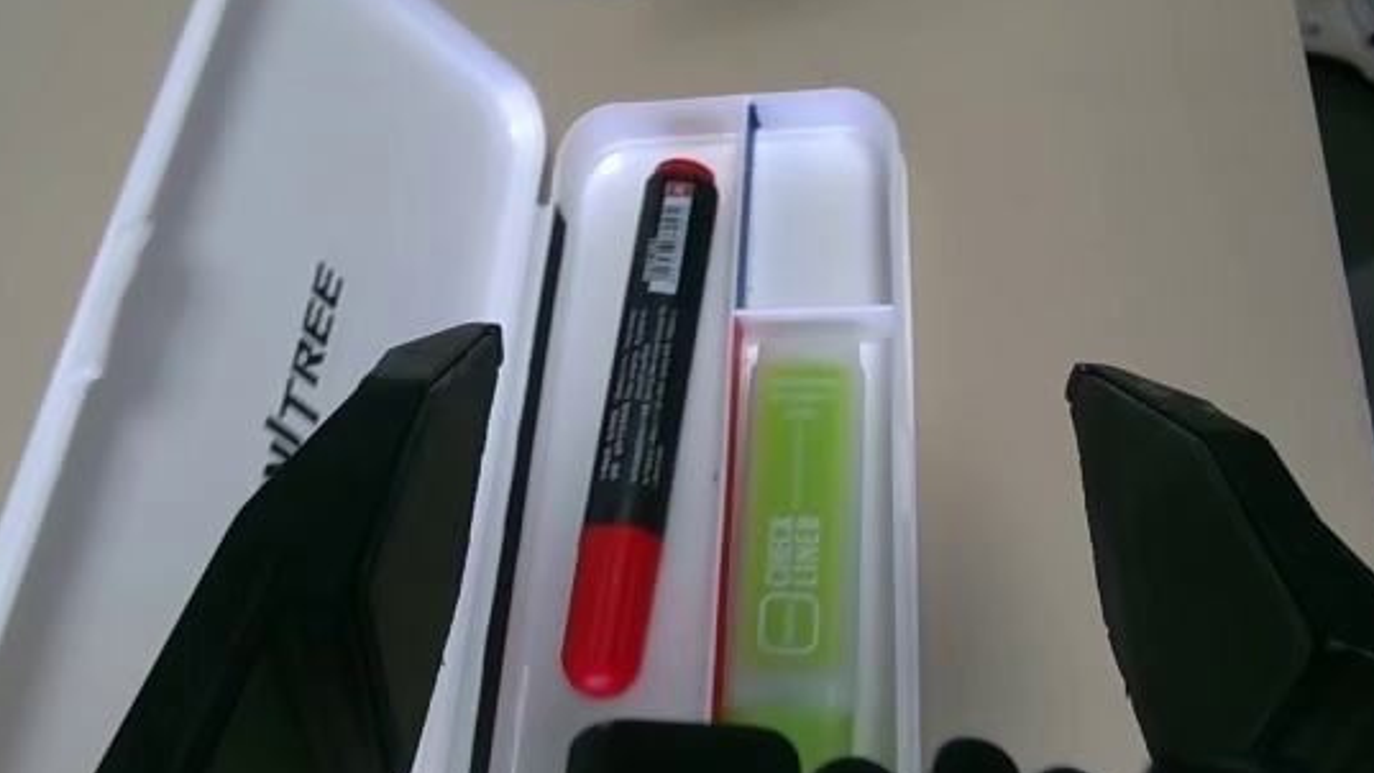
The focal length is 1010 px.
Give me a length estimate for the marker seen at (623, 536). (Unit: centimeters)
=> 12.3 cm
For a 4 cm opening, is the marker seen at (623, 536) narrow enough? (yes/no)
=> yes
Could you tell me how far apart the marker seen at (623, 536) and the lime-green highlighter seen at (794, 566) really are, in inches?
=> 1.4 in
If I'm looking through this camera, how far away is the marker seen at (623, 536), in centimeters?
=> 20.2 cm
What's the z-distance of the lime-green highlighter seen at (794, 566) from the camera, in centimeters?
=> 19.6 cm
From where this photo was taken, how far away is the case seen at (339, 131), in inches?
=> 8.0 in
